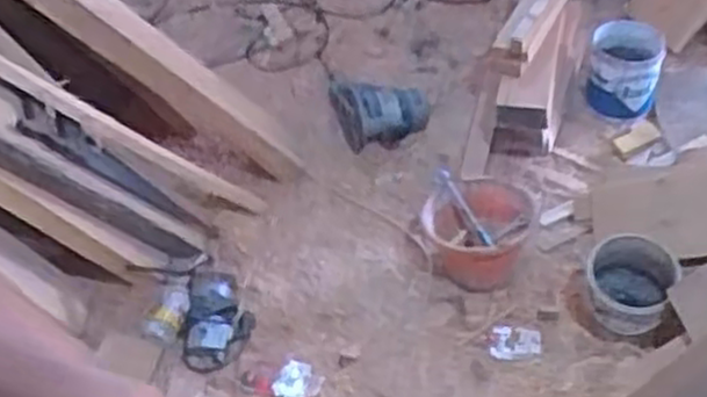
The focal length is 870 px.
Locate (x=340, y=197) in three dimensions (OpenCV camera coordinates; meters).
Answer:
(-0.025, 0.000, 2.128)

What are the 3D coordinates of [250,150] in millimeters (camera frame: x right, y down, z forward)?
(-232, -109, 2086)

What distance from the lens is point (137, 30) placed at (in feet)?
5.871

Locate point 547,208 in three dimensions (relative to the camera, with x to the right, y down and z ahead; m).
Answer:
(0.455, 0.023, 2.004)

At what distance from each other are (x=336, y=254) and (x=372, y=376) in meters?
0.376

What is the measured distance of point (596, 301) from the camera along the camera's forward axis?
1.634 meters

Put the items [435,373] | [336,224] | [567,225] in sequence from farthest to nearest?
[336,224]
[567,225]
[435,373]

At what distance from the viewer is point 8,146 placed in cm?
163.2

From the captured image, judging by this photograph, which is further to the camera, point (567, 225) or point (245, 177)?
point (245, 177)

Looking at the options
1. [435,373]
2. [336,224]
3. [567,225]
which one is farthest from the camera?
[336,224]

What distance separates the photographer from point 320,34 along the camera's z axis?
2.586 metres

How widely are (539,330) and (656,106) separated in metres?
0.746

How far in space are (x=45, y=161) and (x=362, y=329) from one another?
669mm

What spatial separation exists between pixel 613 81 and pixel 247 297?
3.228 ft

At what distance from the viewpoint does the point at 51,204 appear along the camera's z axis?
1.730 metres

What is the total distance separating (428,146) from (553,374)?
0.792 meters

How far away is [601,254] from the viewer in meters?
1.728

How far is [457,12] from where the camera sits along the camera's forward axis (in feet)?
8.110

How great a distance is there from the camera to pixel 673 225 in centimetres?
165.7

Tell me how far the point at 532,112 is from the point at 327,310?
2.096 ft

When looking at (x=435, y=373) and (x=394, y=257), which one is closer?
(x=435, y=373)

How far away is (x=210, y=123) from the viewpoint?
6.710ft
